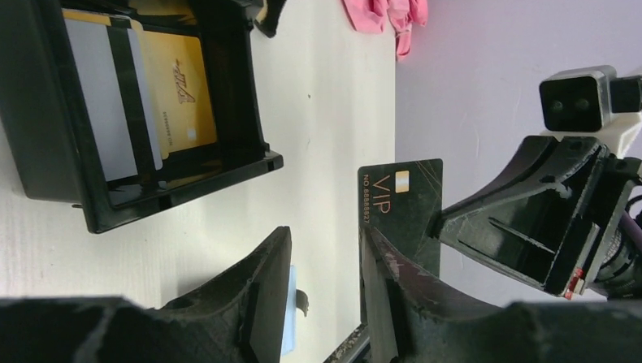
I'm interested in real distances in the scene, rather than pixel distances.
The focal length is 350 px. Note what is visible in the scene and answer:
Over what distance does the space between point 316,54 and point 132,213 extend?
1.171 ft

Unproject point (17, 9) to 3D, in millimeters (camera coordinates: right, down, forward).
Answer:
(-120, -68, 142)

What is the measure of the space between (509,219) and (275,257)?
161 mm

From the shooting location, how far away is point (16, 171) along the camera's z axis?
185 millimetres

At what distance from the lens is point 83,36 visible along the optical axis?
0.186 meters

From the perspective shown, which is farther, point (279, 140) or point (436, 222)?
point (279, 140)

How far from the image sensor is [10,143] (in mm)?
181

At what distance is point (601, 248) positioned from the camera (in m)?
0.203

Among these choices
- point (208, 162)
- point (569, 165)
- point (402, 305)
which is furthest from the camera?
point (208, 162)

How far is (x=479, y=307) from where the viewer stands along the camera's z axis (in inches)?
2.37

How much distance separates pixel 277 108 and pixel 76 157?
26.0cm

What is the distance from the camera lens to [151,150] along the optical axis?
223 millimetres

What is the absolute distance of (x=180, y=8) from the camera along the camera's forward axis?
239mm

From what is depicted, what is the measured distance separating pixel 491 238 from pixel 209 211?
0.723 ft

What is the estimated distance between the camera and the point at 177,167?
0.252 meters

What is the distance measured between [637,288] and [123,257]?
365 millimetres

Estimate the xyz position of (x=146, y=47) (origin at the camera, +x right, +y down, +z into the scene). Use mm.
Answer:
(-122, -94, 248)

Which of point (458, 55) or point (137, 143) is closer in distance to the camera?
point (137, 143)

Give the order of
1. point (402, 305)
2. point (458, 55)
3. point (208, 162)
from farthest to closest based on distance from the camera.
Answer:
1. point (458, 55)
2. point (208, 162)
3. point (402, 305)

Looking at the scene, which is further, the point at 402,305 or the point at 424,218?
the point at 424,218

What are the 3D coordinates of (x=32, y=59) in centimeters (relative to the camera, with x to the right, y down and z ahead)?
(-11.7, -4.9, 14.5)

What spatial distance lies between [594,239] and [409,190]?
12.1 centimetres

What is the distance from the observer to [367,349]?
614 millimetres
